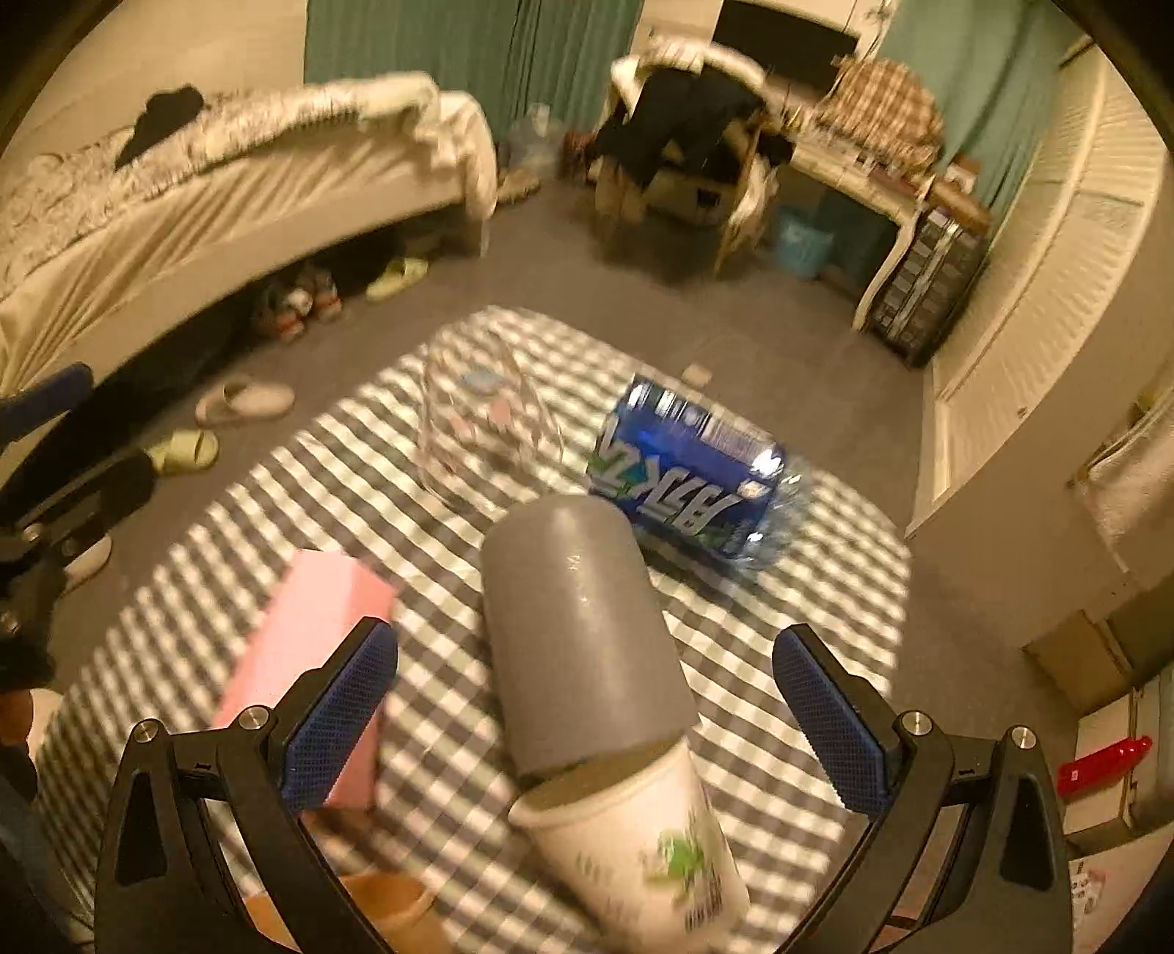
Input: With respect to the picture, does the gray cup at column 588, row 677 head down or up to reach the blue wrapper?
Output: up
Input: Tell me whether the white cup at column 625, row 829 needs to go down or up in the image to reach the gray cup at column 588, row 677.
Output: up
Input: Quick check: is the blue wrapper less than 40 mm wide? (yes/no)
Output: No
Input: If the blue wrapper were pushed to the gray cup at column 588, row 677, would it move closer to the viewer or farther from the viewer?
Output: closer
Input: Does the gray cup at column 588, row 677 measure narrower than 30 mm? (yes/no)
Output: No
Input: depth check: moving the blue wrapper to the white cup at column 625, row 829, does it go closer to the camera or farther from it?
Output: closer
